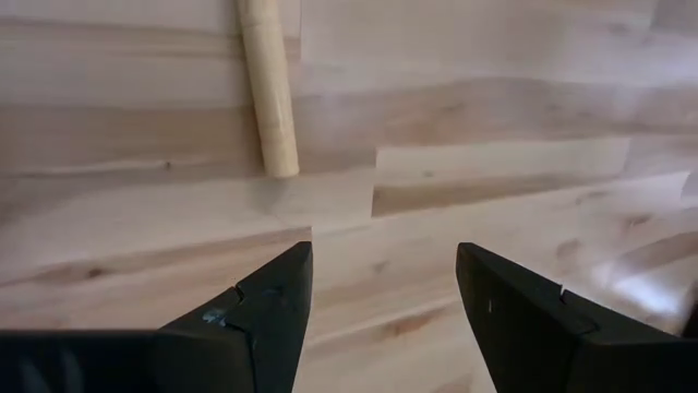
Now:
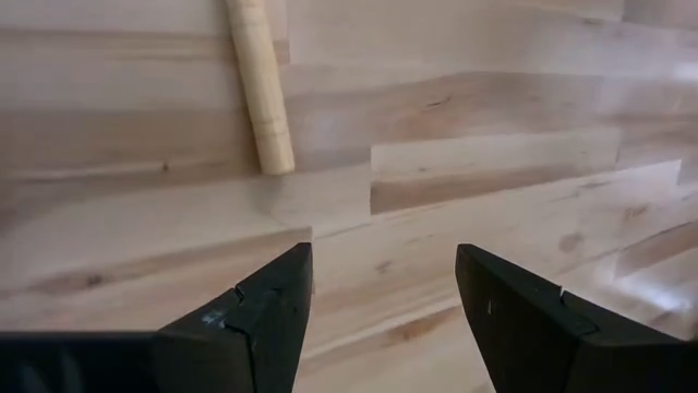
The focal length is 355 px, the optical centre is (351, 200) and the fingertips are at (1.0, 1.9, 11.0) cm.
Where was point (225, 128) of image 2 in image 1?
[231, 128]
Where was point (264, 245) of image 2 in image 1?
[264, 242]
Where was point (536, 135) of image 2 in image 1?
[545, 143]
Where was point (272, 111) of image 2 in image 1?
[279, 115]
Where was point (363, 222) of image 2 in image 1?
[364, 223]
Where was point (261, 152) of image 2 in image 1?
[266, 155]
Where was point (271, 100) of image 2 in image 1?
[278, 104]
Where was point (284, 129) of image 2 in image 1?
[290, 133]
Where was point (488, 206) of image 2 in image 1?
[489, 212]
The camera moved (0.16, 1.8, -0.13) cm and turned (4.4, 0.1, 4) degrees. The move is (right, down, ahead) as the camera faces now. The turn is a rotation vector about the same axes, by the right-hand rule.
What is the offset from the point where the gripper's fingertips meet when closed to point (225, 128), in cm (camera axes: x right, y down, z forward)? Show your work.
Same point in image 1: (231, 128)
Lens distortion: small
Without the rotation = (231, 128) rotated by (-4.4, -0.1, -4) degrees = (228, 164)
Shift in y = 164 − 128 = 36 px
Pixels from centre = 164 − 200 = -36 px
Depth = (focal length × move down − pixels from centre × move ahead) ÷ shift = (355 × 1.8 − (-36) × (-0.13)) ÷ 36 = (639 − 4.68) ÷ 36 = 634.32 ÷ 36 = 17.6 cm
Right of the camera = (x − centre x) × depth ÷ focal length = (225 − 351) × 17.6 ÷ 355 = -6.2 cm
Down from the camera = (y − centre y) × depth ÷ focal length = (128 − 200) × 17.6 ÷ 355 = -3.6 cm
Offset = (right, down, depth) − fingertips = (-6.2, -3.6, 17.6) − (1.0, 1.9, 11.0) = (-7.2, -5.5, 6.6) cm
Between the fingers? no
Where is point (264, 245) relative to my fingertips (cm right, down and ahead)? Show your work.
Same point in image 1: (264, 242)
Lens distortion: small
Without the rotation = (264, 242) rotated by (-4.4, -0.1, -4) degrees = (266, 276)
Shift in y = 276 − 245 = 31 px
Pixels from centre = 276 − 200 = 76 px
Depth = (focal length × move down − pixels from centre × move ahead) ÷ shift = (355 × 1.8 − 76 × (-0.13)) ÷ 31 = (639 − (-9.88)) ÷ 31 = 648.88 ÷ 31 = 20.9 cm
Right of the camera = (x − centre x) × depth ÷ focal length = (264 − 351) × 20.9 ÷ 355 = -5.1 cm
Down from the camera = (y − centre y) × depth ÷ focal length = (245 − 200) × 20.9 ÷ 355 = 2.6 cm
Offset = (right, down, depth) − fingertips = (-5.1, 2.6, 20.9) − (1.0, 1.9, 11.0) = (-6.1, 0.7, 9.9) cm
Between the fingers? no
